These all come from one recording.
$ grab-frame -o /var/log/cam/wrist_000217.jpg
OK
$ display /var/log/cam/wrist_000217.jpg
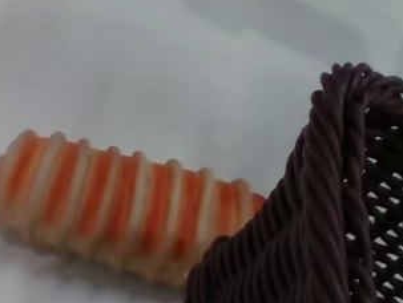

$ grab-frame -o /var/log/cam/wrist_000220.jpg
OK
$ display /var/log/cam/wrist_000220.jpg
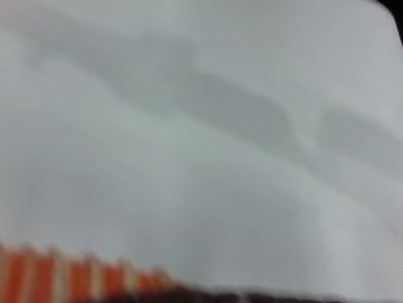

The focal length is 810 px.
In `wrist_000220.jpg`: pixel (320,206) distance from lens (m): 0.578
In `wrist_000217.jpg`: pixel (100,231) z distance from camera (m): 0.352
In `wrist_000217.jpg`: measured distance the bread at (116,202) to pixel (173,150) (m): 0.094
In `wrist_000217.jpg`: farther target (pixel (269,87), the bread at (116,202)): pixel (269,87)
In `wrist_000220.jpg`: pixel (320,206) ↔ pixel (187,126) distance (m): 0.110
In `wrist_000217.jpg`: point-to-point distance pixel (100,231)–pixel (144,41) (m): 0.175
